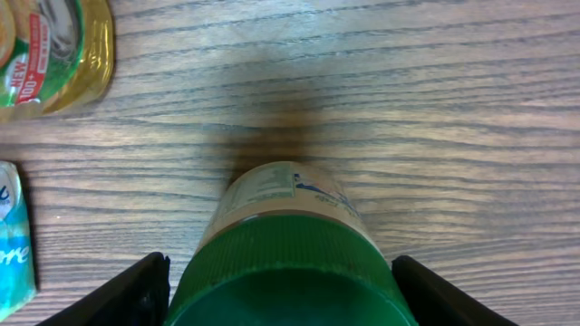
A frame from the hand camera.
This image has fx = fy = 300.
- finger alignment to the green-lidded jar: right: 0.1 centimetres and up: 2.3 centimetres
- jaw alignment to the snack bag located at (x=55, y=31): left: 7.4 centimetres and up: 7.0 centimetres
- end effector advance needed to reach the snack bag located at (x=55, y=31): 2.9 centimetres
